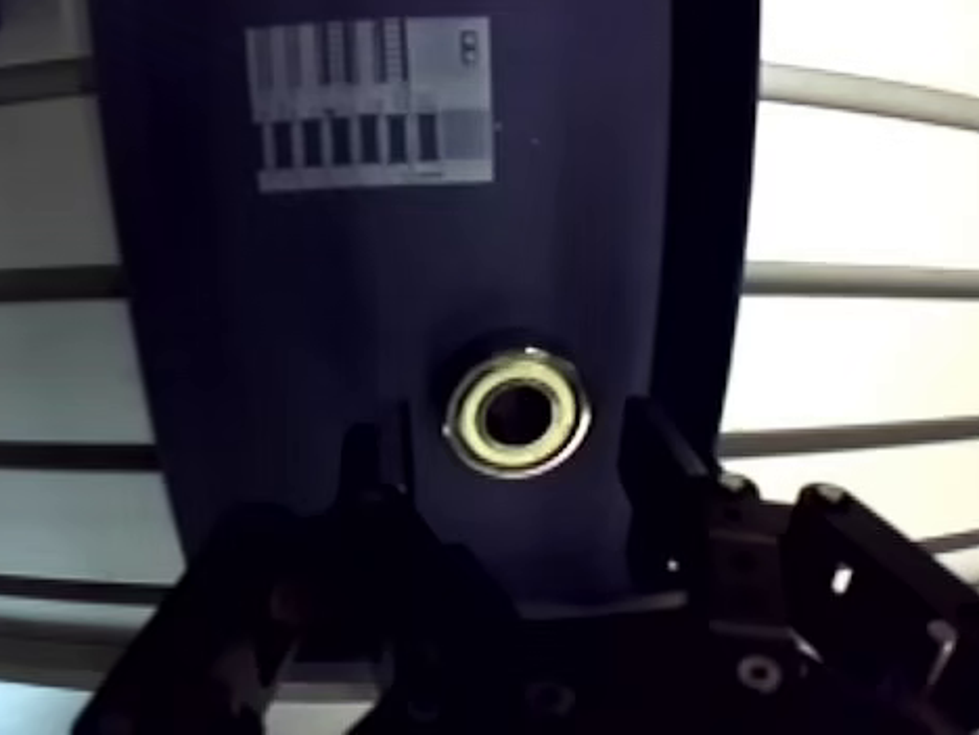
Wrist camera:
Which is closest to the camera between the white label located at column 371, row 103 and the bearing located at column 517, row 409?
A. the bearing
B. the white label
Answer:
B.
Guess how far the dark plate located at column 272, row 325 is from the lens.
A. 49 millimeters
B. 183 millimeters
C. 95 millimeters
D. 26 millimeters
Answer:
B.
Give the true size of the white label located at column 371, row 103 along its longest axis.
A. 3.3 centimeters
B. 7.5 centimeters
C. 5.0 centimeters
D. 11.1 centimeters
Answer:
C.
